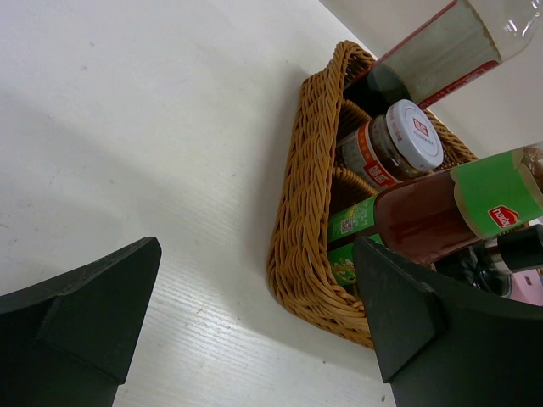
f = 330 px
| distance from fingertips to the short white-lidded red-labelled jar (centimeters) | 16 |
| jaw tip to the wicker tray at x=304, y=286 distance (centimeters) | 8 |
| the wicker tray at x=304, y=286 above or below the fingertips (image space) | below |
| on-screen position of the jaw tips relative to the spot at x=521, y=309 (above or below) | above |
